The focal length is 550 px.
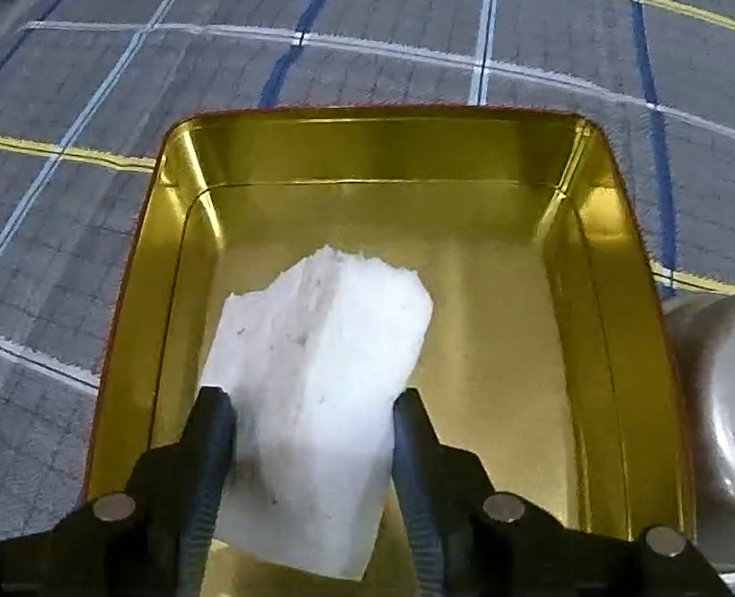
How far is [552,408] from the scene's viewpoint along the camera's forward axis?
19.9 centimetres

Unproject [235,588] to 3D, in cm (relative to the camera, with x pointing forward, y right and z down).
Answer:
(16.9, -4.3, 10.2)

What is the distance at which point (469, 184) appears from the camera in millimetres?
240

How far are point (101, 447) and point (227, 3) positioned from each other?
0.940ft

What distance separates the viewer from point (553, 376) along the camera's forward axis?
0.671 ft

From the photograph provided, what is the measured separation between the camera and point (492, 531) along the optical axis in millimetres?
74

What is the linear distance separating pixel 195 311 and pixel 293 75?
143 millimetres

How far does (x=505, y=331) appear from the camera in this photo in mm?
213

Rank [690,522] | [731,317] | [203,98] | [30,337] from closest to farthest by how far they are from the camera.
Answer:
[690,522]
[731,317]
[30,337]
[203,98]

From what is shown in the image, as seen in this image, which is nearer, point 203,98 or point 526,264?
point 526,264

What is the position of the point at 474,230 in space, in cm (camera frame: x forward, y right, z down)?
(23.2, 4.6, -2.9)

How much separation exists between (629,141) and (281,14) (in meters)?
0.216

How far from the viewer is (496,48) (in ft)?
0.943

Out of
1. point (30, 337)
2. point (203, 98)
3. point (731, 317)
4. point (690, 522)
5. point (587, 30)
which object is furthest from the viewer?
point (587, 30)

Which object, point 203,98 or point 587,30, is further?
point 587,30

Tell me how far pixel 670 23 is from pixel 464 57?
16.5 cm

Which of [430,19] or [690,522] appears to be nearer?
[690,522]

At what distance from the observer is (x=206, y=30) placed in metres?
0.298

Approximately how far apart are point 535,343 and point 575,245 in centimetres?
4.7

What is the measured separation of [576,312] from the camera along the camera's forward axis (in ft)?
0.699

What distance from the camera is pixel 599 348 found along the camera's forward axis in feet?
0.653

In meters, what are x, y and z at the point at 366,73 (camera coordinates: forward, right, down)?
(0.277, 0.001, -0.120)

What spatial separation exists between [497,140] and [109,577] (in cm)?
20.5
